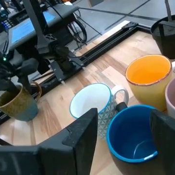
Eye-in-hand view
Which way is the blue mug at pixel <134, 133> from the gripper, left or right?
right
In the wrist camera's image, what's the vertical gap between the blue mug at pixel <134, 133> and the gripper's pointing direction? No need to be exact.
down by 118 millimetres
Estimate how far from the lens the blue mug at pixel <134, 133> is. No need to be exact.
281 millimetres
